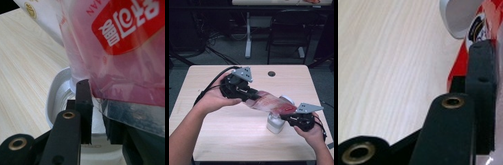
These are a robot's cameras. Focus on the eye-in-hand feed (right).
The depth of the spot at (381, 83) is 435 millimeters.
The camera is separated from the spot at (404, 111) by 407 millimeters.
Along the camera's viewing axis, the spot at (434, 17) is 457 millimeters out.
The spot at (394, 131) appears at a camera distance of 401 millimeters.
